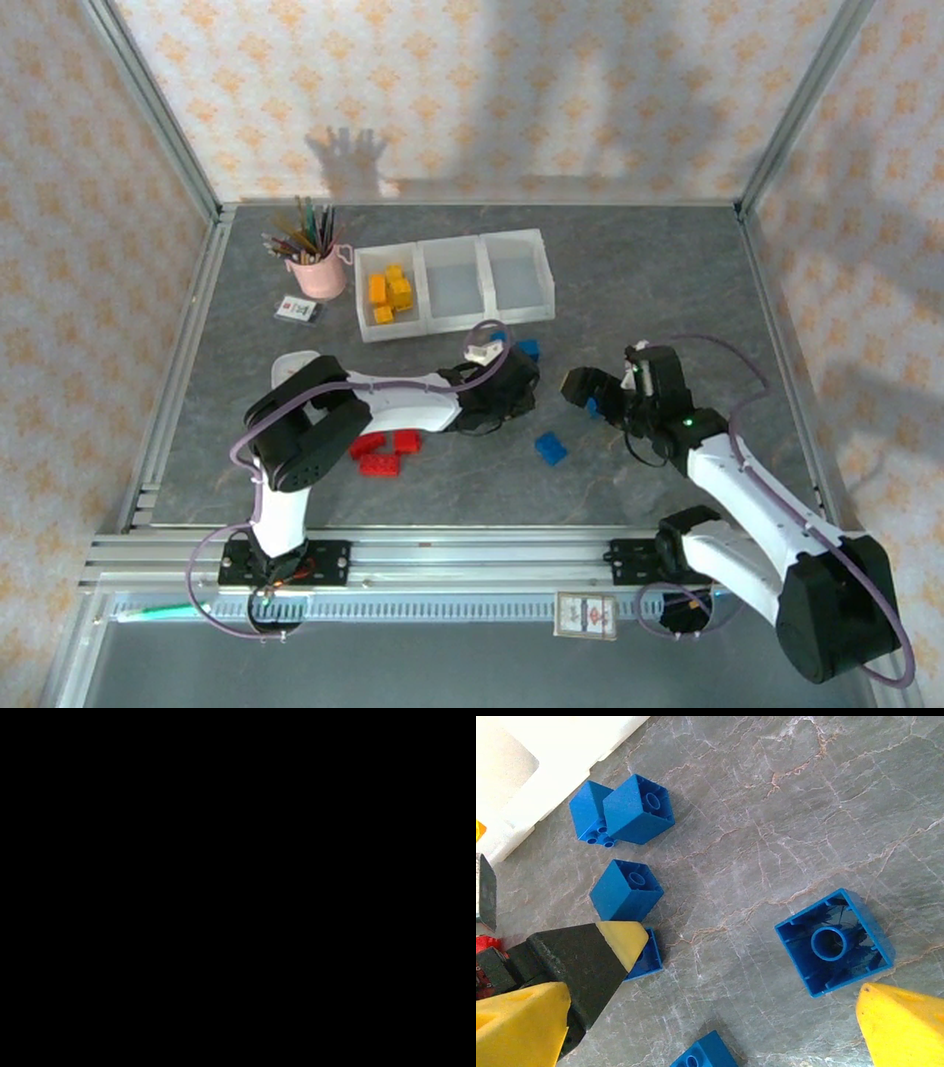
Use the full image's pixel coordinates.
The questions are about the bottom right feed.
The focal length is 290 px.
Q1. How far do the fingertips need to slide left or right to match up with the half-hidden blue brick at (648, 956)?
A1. I'd say 0.048 meters left.

